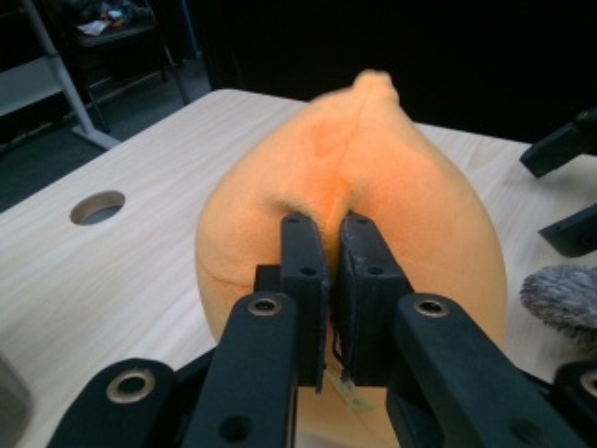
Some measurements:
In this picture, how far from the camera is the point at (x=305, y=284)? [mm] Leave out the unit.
78
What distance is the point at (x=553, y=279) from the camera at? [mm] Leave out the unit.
188
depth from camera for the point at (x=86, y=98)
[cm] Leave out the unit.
196.8
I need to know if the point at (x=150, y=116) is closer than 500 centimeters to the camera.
Yep
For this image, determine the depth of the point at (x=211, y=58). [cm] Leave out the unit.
151.2
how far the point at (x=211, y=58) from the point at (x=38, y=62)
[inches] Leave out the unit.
31.7
